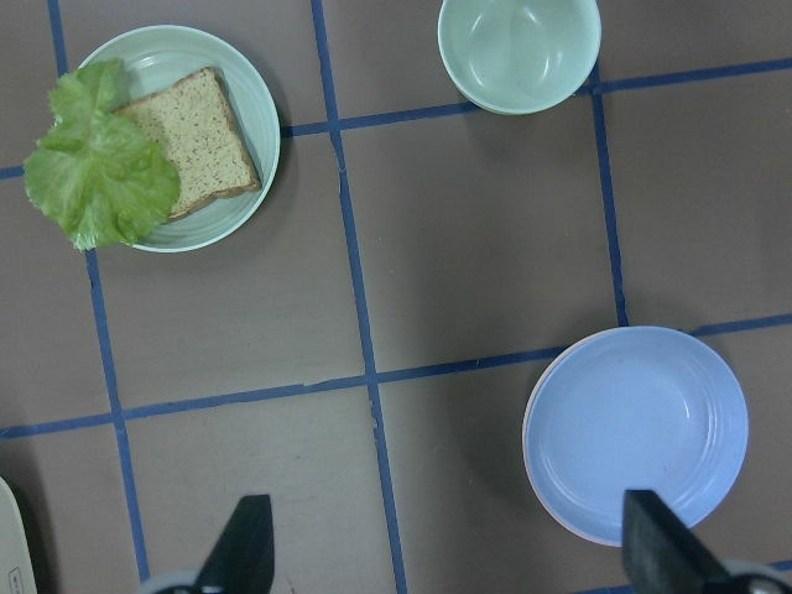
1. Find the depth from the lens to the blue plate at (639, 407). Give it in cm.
53.7 cm
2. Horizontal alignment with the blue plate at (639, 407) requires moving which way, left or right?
right
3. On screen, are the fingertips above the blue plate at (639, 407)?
no
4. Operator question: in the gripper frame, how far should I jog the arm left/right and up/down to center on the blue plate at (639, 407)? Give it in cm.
right by 20.9 cm, down by 8.6 cm
